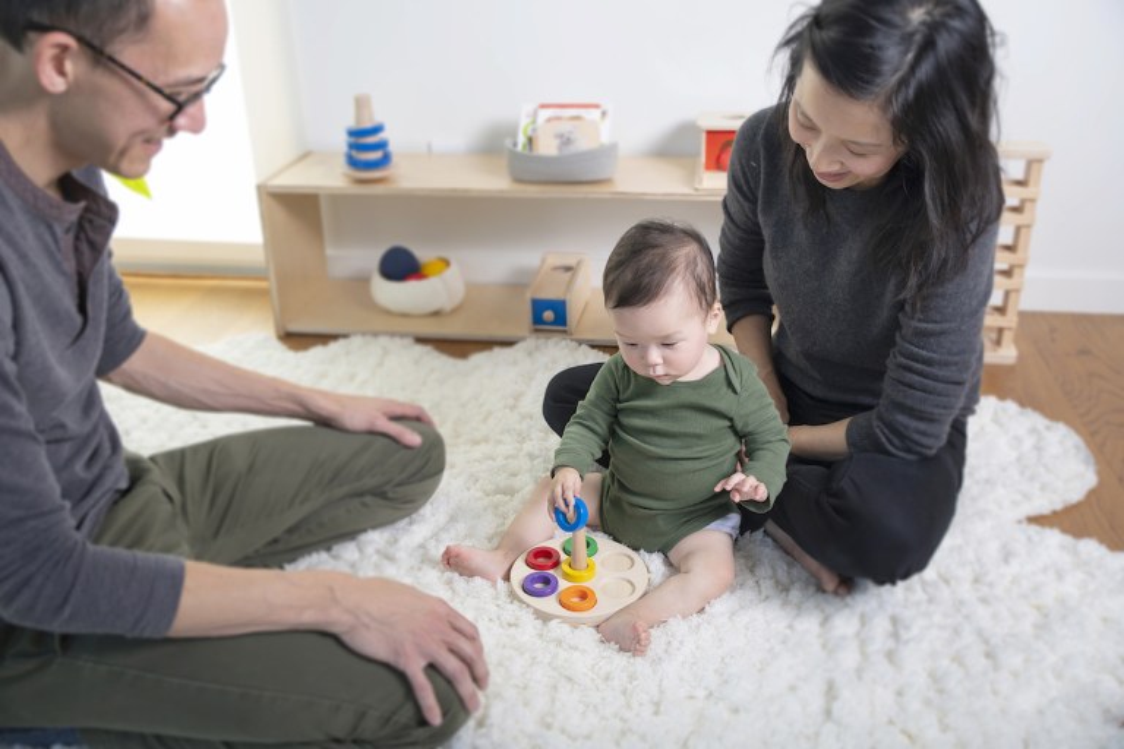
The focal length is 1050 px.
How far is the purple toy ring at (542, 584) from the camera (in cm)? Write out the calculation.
Edges: (520, 584), (559, 584)
Real size: about 5.5 cm
Apparent size = 559 - 520 = 39 px
Depth = focal length * real size / apparent size = 1050 * 5.5 / 39 = 148.1 cm
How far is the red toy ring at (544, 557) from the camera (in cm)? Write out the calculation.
Edges: (524, 557), (560, 557)
Real size: about 5.4 cm
Apparent size = 560 - 524 = 36 px
Depth = focal length * real size / apparent size = 1050 * 5.4 / 36 = 157.5 cm
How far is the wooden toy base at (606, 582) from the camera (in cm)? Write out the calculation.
Edges: (512, 590), (649, 572)
Real size: about 20.1 cm
Apparent size = sqrt((649 - 512)^2 + (590 - 572)^2) = 138 px
Depth = focal length * real size / apparent size = 1050 * 20.1 / 138 = 152.9 cm
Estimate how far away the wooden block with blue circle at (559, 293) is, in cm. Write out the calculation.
Edges: (563, 252), (563, 333)
Real size: about 18.3 cm
Apparent size = 333 - 252 = 81 px
Depth = focal length * real size / apparent size = 1050 * 18.3 / 81 = 237.2 cm
